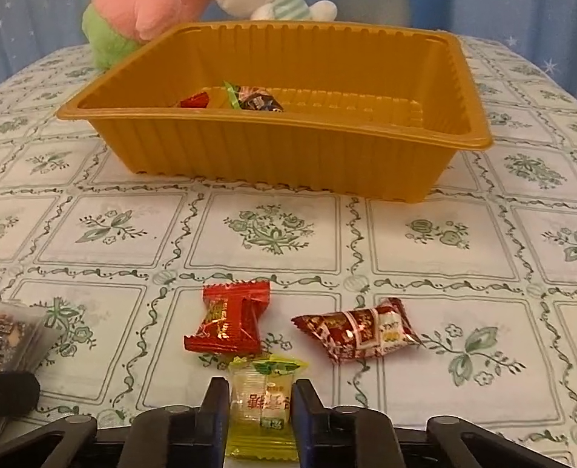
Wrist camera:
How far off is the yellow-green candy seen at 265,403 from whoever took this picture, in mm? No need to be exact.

about 128 mm

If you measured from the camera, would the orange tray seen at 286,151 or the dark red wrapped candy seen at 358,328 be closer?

the dark red wrapped candy

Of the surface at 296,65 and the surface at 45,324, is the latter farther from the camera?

no

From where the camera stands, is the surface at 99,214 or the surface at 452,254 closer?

the surface at 452,254

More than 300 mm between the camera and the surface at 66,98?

yes

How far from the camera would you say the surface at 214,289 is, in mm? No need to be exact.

about 206 mm

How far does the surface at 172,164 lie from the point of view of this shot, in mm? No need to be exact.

about 303 mm

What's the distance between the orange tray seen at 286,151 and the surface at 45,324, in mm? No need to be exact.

about 167 mm

